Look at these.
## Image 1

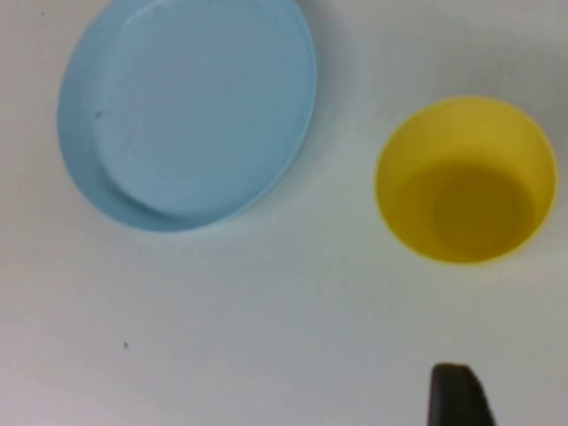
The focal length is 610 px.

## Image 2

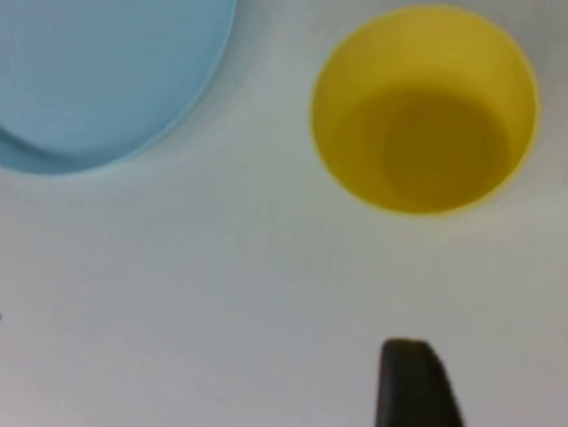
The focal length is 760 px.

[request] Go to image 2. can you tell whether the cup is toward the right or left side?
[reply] right
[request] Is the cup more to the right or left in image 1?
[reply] right
